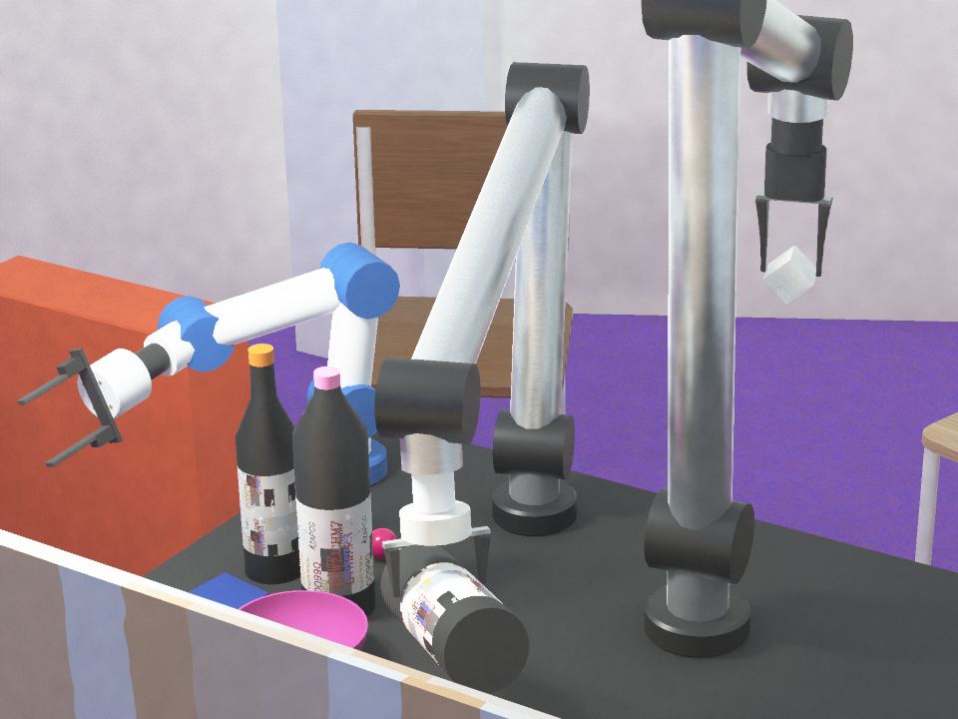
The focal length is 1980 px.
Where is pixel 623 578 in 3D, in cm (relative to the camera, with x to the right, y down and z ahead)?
(17.8, 27.0, 244.3)

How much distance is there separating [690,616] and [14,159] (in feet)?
10.662

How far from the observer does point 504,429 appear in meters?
2.517

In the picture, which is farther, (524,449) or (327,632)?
(524,449)

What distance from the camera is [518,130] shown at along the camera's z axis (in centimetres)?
235.0

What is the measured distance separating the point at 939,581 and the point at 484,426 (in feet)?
7.071

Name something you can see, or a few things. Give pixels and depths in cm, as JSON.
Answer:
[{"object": "bottle", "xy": [333, 495], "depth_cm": 228.4}]

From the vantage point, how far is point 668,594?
2302mm

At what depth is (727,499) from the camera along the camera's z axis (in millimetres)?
2231

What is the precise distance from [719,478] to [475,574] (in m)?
0.394

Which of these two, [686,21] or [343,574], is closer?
[686,21]

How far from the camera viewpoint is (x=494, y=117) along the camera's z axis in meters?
3.822

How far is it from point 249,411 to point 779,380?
2531 mm

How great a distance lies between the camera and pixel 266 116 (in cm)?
496.9

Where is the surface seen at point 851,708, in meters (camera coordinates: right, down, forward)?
(0.410, 0.384, 2.177)

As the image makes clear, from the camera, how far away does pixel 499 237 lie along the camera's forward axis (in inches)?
86.47

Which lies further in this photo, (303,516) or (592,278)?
(592,278)

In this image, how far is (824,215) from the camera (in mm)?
2411
